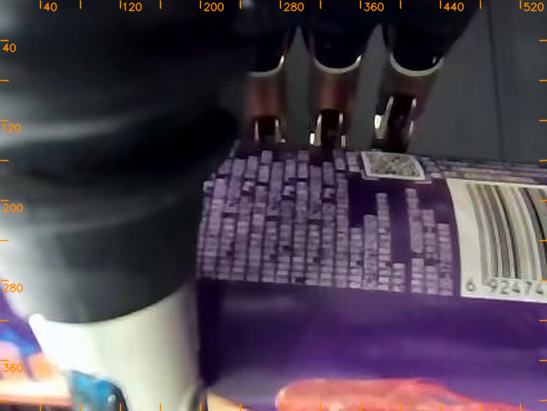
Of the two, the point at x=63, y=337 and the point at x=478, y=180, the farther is the point at x=478, y=180.
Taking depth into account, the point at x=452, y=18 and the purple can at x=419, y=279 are 6 cm apart.
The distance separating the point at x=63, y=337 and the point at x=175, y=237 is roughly 3 cm.
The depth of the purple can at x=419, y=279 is 9 cm.
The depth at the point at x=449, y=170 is 11 cm.
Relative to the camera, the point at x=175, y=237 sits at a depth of 6 cm.
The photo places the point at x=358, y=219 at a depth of 10 cm.
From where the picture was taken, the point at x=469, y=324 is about 9 cm away.
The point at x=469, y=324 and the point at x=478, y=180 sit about 4 cm from each other.
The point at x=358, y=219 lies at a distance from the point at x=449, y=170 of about 3 cm.
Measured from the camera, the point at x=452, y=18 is 8 cm away.
